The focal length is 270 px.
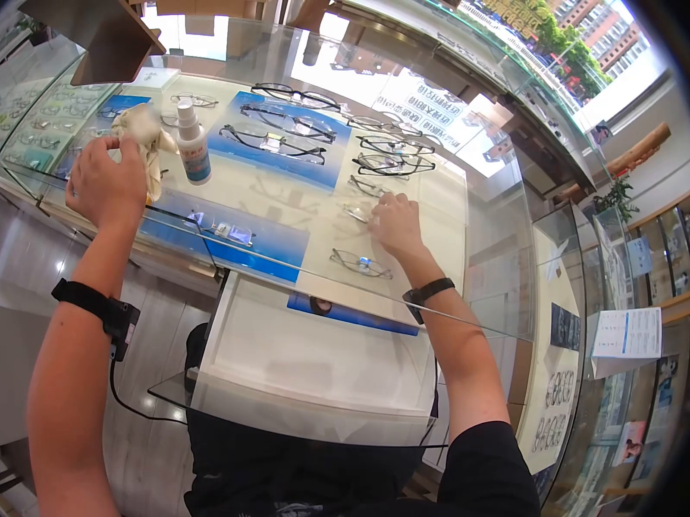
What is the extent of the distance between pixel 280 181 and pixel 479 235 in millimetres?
1825

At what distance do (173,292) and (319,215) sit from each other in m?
0.830

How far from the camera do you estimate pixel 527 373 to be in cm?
67.0

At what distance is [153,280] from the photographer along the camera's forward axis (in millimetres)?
936

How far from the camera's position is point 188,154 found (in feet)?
0.688

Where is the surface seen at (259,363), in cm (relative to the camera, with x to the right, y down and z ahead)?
(-16.4, 20.8, 47.1)

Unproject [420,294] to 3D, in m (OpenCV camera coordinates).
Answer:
(0.145, 0.067, 0.492)

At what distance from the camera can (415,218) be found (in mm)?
502

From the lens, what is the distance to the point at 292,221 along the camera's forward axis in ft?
1.702

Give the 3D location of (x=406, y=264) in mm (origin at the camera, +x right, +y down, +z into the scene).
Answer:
(107, 10, 454)

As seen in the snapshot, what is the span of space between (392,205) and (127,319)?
0.469m

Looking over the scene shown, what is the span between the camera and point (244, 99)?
54.1 centimetres

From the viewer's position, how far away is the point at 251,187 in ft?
1.666

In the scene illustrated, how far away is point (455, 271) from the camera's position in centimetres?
62.6

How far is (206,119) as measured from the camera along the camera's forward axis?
0.511 m
